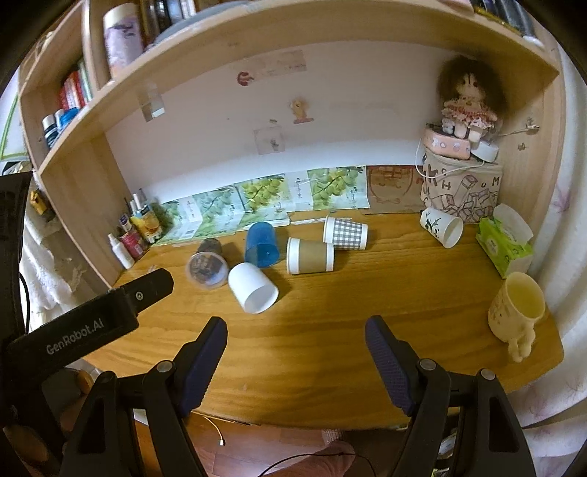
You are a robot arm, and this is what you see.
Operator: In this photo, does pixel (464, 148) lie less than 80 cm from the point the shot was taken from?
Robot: Yes.
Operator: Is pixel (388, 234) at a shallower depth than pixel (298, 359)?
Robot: No.
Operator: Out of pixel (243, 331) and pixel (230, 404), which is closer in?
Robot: Pixel (230, 404).
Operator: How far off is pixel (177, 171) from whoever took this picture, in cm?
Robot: Approx. 57.9 cm.
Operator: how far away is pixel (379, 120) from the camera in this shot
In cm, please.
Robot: Approx. 44.5 cm.
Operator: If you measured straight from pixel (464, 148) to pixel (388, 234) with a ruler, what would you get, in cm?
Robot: Approx. 27.9 cm.
